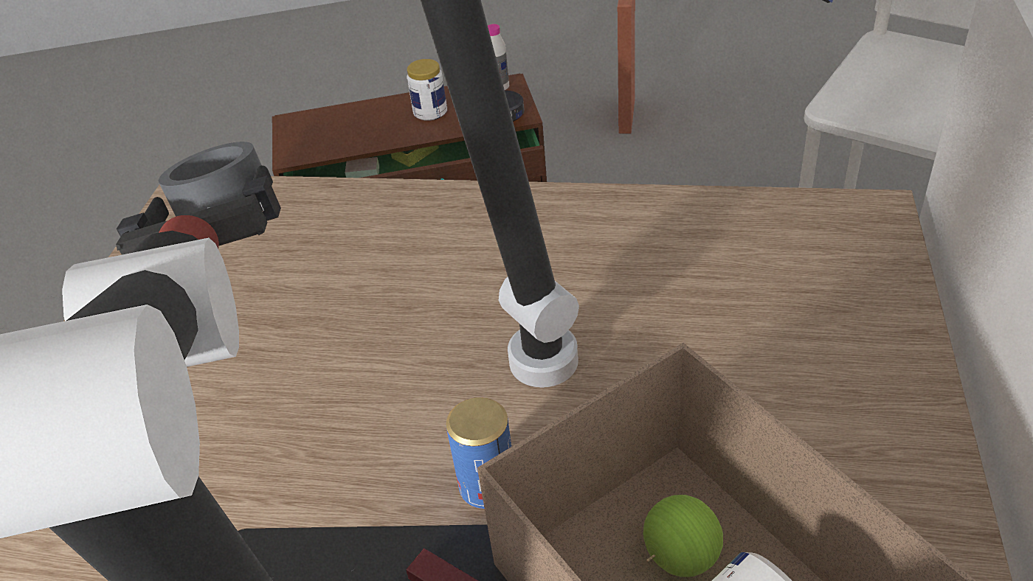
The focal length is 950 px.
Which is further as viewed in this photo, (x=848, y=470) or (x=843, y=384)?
(x=843, y=384)

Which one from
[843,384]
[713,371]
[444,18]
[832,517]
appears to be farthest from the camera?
[843,384]

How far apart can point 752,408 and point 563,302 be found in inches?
10.88

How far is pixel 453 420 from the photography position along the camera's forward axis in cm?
100.3

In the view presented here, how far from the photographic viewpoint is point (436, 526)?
1.051 meters

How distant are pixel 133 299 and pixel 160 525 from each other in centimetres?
15.6

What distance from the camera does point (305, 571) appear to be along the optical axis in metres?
1.022

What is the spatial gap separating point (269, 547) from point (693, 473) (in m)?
0.482

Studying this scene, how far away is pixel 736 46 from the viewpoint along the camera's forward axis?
3059 mm

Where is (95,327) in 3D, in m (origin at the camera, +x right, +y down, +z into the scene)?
(-0.188, 0.017, 0.423)

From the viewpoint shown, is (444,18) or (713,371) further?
(713,371)

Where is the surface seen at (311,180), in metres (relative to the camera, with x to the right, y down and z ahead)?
(-0.339, -0.183, 1.567)

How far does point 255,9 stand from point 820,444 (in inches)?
118.15

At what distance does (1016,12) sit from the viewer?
1076 millimetres

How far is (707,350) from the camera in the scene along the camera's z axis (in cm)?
121.3

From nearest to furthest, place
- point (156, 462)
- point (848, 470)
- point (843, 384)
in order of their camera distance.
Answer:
point (156, 462), point (848, 470), point (843, 384)

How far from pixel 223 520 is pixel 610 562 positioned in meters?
0.534

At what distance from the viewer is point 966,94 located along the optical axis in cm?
125.2

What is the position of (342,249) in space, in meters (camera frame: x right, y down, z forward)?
(-0.262, -0.062, 1.426)

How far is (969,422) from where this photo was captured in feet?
3.598

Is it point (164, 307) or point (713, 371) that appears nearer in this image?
point (164, 307)

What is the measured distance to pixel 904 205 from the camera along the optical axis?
1.395m

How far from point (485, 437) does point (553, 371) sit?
0.681ft
